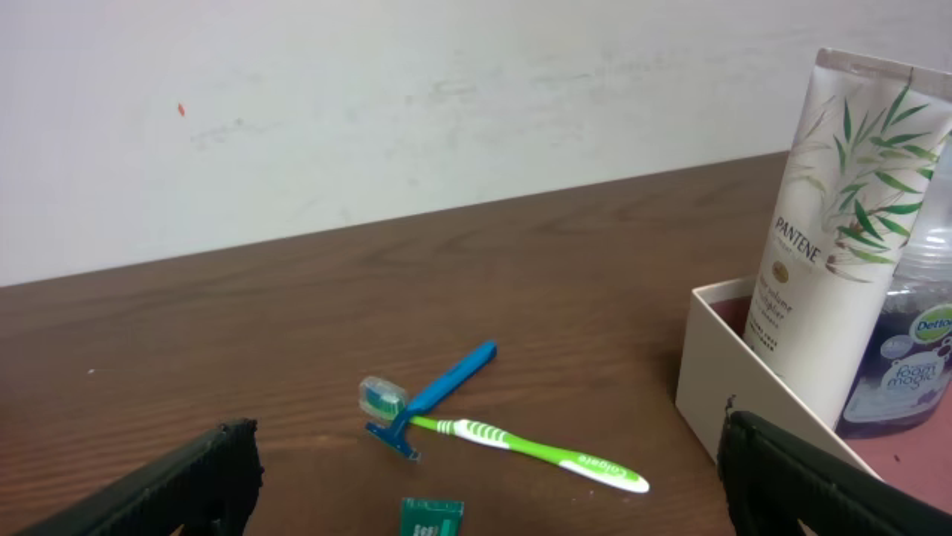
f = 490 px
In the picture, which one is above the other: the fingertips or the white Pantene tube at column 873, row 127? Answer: the white Pantene tube at column 873, row 127
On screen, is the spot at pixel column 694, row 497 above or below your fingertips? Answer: below
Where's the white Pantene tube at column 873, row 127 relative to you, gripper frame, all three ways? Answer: 5.6in right, 1.7in up, 4.2in forward
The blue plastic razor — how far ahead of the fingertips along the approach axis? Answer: 7.9in
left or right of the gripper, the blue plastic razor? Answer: left
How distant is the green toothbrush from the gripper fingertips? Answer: 9.4in
